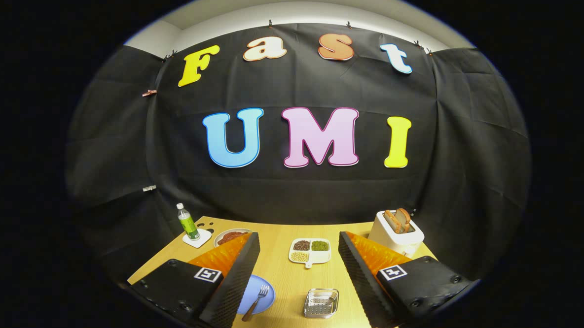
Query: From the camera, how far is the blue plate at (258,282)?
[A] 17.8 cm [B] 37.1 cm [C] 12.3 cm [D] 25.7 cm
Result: [B] 37.1 cm
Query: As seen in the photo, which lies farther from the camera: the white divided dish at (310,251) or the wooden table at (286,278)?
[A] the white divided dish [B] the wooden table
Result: [A] the white divided dish
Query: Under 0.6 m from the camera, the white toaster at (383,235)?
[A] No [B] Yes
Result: [B] Yes
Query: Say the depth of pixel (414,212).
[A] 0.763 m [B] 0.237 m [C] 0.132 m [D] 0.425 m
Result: [A] 0.763 m
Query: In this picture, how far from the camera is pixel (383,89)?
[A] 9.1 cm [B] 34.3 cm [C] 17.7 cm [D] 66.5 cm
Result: [D] 66.5 cm
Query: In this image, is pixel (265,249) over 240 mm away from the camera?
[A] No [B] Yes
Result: [B] Yes
